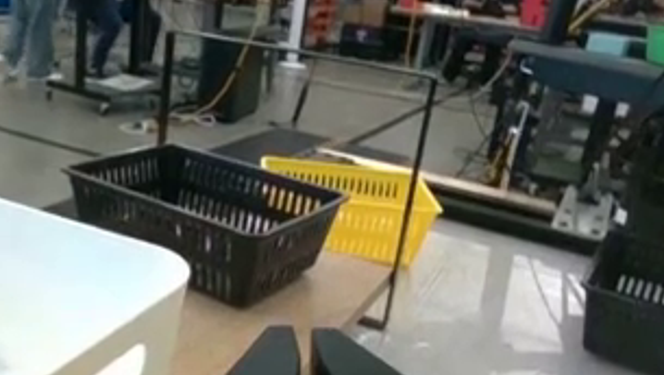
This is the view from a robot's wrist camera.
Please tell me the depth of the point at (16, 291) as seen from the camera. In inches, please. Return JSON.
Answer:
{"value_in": 12.3}
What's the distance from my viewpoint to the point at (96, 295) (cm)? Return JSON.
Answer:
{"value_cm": 29.4}
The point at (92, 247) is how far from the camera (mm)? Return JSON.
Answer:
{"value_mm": 288}
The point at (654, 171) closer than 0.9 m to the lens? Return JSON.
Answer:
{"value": true}
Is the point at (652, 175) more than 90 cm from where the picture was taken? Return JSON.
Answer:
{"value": false}
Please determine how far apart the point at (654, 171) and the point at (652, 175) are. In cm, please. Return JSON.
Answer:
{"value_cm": 0.4}
